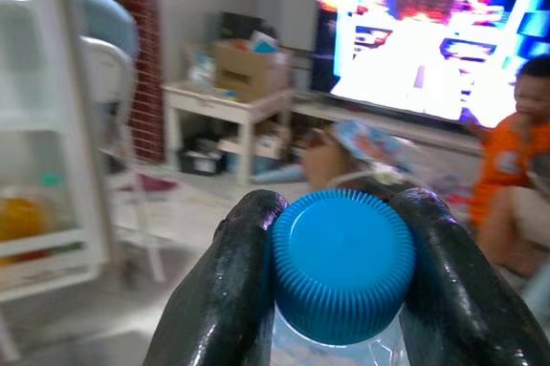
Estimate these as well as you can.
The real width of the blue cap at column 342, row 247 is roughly 2.6 cm.
